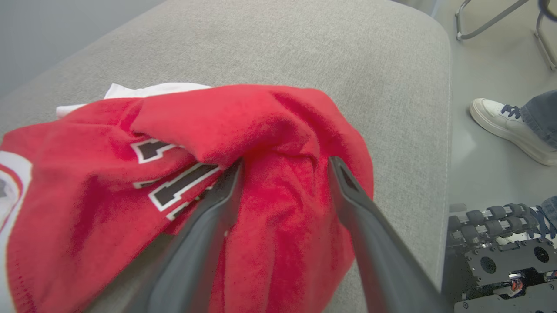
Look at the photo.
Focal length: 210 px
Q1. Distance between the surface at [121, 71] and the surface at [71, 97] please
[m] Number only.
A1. 0.058

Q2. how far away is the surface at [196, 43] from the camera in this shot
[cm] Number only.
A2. 24.9

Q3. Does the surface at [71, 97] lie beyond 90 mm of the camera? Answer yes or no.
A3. Yes.

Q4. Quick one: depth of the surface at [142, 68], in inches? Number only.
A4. 9.5

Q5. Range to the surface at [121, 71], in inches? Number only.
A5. 9.5

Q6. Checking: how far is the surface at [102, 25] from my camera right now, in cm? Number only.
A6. 44.5

